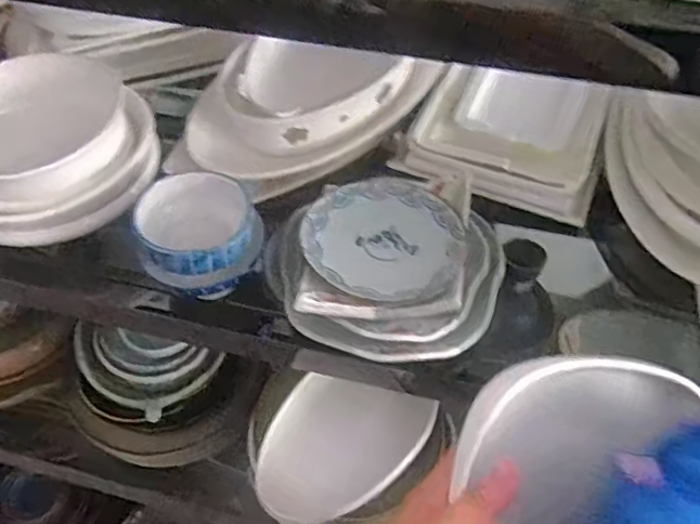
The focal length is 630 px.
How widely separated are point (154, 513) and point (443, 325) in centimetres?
94.8

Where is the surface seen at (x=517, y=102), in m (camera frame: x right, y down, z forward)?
(0.217, -0.207, 0.817)

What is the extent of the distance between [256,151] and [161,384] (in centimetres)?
34.6

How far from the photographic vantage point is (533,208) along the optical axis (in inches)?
28.74

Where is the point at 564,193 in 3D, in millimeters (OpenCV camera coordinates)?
(247, -79, 729)

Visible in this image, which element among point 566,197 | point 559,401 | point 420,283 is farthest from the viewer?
point 566,197

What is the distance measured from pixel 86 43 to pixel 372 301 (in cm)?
56.2

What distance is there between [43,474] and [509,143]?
3.911 ft

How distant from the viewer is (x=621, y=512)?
12.83 inches

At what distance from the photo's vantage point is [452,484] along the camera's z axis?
0.363 meters

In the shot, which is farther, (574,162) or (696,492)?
(574,162)

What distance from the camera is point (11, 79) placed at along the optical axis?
73.4cm

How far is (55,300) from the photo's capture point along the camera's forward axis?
964 millimetres

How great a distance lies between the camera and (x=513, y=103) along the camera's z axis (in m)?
0.817

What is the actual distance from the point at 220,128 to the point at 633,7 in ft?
1.621

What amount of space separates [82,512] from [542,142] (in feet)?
3.957

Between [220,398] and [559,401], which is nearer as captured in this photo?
[559,401]

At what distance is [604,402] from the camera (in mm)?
437

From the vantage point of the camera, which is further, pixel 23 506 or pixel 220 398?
pixel 23 506

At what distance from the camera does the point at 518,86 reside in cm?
83.8

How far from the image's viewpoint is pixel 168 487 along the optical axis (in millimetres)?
1310

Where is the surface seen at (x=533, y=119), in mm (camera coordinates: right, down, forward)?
(231, -179, 796)

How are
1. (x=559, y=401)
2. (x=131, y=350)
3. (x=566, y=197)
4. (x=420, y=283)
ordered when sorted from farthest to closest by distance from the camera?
(x=131, y=350) > (x=566, y=197) > (x=420, y=283) > (x=559, y=401)
